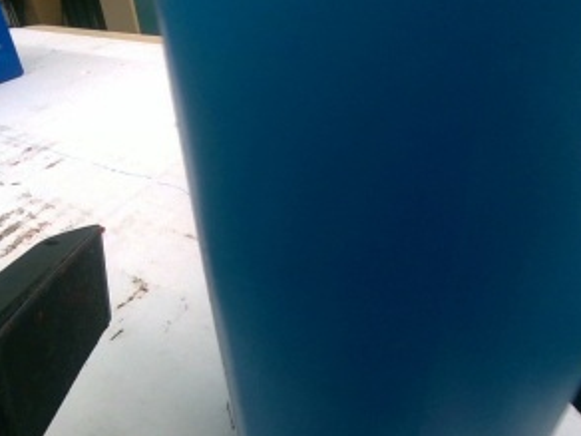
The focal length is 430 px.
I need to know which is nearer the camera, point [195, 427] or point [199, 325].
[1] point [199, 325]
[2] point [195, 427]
2
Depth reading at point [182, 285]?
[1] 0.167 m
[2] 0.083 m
1
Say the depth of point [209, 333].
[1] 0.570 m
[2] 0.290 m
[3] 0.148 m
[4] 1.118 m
3
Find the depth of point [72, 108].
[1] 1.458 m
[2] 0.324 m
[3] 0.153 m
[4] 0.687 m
2
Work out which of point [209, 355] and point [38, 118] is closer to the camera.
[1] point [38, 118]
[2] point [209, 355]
2
